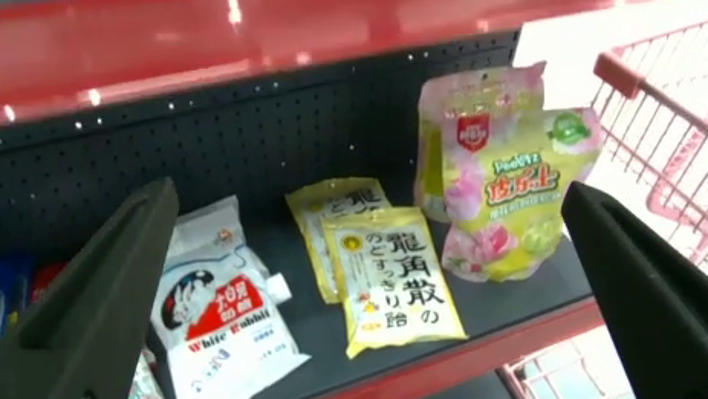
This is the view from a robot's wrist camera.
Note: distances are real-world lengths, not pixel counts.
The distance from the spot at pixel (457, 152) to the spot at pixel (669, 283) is 43.2 cm.
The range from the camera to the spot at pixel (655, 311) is 9.4 cm.
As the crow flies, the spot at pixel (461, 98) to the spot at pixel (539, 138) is 9.4 cm.
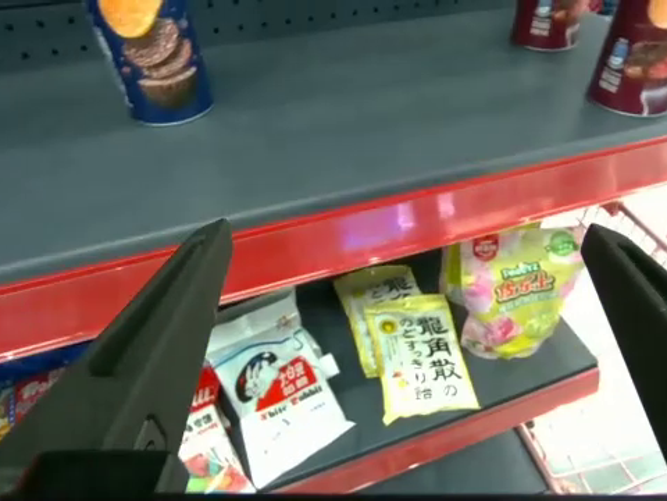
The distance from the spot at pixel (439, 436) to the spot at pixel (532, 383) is 15.7 cm.
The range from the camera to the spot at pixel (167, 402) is 9.2 cm.
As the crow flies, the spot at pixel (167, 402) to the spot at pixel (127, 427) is 1.6 cm.
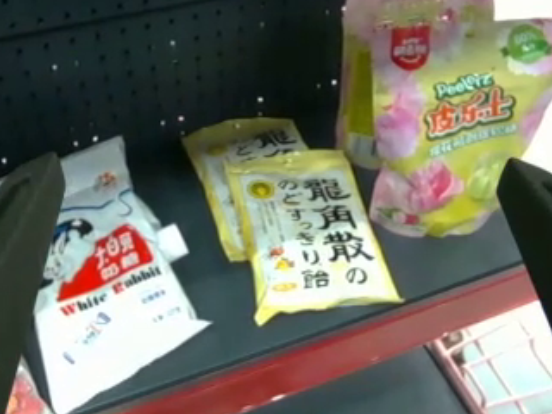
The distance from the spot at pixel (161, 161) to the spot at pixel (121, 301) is 20.3 cm.
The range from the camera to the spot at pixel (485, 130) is 51.6 cm.
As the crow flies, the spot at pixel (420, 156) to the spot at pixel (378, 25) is 12.0 cm.
